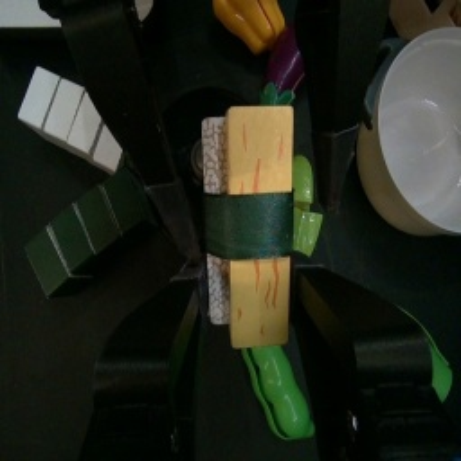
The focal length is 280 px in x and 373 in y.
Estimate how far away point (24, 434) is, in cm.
22.3
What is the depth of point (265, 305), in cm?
11.1
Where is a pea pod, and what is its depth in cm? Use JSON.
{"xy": [276, 388], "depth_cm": 20.5}
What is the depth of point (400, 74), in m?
0.22
